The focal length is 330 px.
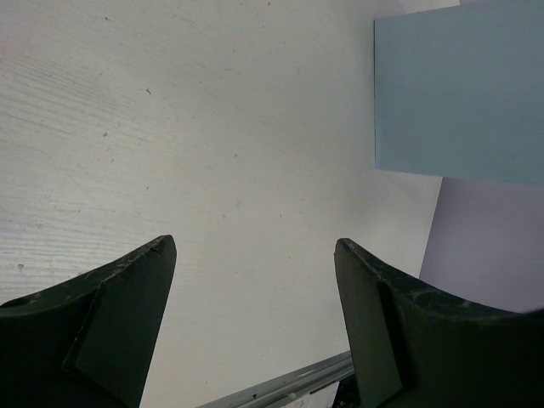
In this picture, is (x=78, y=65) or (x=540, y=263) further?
(x=540, y=263)

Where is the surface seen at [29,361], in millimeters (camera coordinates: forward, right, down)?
(61, -43, 28)

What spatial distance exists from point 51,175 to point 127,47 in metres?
0.094

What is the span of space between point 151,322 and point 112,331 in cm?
3.1

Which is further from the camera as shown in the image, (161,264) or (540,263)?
(540,263)

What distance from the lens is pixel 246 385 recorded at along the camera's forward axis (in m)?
0.376

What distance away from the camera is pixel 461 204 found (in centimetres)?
80.9

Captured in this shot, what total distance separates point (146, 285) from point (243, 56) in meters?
0.232

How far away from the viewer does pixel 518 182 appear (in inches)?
15.32

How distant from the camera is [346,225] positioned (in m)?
0.479

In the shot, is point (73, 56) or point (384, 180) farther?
point (384, 180)

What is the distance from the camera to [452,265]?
0.806 metres

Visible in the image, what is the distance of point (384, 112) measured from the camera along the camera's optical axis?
0.471 metres

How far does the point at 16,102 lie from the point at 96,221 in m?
0.081

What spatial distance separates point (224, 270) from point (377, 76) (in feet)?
1.111

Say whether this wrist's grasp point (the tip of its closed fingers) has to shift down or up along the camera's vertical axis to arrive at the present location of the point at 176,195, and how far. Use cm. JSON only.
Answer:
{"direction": "up", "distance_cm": 2.6}

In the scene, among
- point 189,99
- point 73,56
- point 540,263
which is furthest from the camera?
point 540,263

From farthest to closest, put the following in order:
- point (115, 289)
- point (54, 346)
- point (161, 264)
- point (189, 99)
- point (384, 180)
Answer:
point (384, 180) > point (189, 99) > point (161, 264) > point (115, 289) > point (54, 346)

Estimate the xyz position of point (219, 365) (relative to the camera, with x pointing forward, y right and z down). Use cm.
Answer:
(33.6, -4.6, 16.1)

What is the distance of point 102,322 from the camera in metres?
0.086

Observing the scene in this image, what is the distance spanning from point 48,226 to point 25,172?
0.111 feet

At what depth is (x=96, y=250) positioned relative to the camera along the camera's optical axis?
0.224m

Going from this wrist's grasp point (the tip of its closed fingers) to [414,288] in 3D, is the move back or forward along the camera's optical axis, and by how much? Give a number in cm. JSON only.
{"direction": "back", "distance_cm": 6.2}

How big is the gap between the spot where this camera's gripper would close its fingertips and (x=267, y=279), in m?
0.226

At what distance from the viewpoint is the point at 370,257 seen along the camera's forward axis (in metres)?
0.114

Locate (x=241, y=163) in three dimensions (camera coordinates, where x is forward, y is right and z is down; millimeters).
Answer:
(308, -22, -40)

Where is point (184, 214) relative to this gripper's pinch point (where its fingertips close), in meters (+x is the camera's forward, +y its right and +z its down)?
(0.121, -0.061, -0.011)
